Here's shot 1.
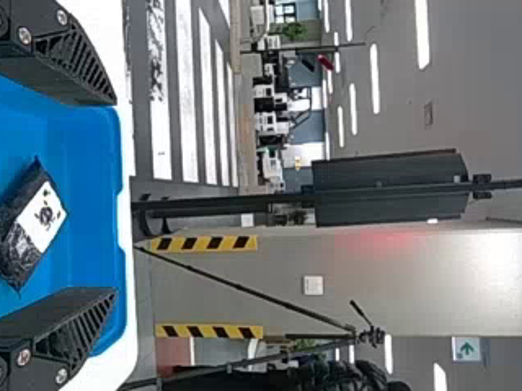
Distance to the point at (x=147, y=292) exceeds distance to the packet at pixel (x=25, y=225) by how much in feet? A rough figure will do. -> 7 ft
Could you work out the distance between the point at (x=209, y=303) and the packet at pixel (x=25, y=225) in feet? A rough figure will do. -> 8 ft
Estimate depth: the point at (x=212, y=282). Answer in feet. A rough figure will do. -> 8 ft
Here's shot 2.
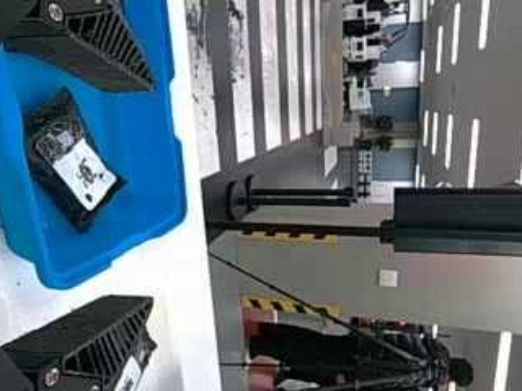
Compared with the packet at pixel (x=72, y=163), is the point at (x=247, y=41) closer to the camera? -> no
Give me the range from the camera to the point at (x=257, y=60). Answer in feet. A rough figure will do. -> 10 ft
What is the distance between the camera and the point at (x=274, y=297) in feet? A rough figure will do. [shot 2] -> 9 ft
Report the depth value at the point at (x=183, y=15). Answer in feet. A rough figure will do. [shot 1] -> 12 ft
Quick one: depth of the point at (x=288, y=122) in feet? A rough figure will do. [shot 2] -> 14 ft
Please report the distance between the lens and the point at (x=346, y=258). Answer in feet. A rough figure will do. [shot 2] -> 8 ft
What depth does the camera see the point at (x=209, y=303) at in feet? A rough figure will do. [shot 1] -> 8 ft
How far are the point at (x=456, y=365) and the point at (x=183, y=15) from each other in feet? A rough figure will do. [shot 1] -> 15 ft
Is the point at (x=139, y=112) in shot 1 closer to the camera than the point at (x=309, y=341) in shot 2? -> yes
